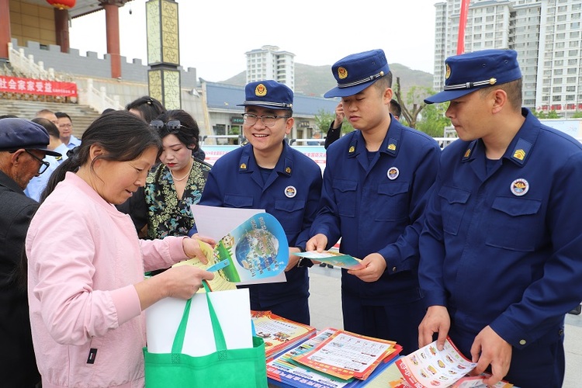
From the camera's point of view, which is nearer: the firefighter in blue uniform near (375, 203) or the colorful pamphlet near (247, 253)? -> the colorful pamphlet
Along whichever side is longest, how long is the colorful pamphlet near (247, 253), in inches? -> 11.7 in
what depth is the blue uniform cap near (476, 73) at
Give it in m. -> 1.546 m
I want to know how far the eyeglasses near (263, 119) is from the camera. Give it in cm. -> 203.0 cm
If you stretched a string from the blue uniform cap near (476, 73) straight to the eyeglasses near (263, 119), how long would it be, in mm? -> 758 mm
